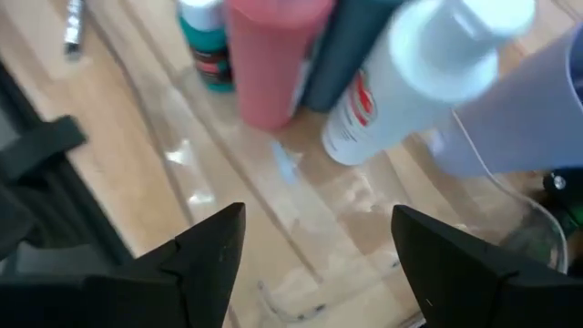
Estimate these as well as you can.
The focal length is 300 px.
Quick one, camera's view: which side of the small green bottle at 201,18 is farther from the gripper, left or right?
left
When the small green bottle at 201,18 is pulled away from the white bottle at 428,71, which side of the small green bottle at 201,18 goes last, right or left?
right
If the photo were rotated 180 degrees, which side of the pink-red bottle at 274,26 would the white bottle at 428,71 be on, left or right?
left
